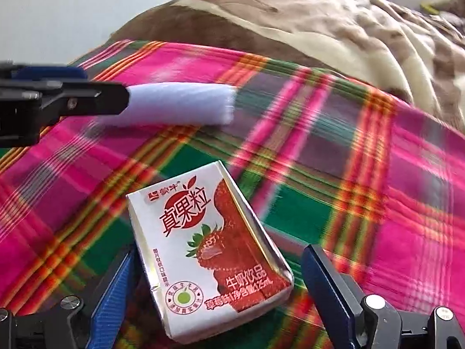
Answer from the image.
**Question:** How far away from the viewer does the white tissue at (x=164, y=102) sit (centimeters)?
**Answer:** 19.6 centimeters

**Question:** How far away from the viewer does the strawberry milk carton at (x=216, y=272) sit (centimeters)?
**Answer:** 10.3 centimeters

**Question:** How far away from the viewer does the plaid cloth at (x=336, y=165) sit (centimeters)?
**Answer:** 17.7 centimeters

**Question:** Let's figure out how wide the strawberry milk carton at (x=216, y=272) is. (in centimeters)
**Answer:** 5.4 centimeters

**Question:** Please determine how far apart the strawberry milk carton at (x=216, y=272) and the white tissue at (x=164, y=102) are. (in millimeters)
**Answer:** 140 millimeters

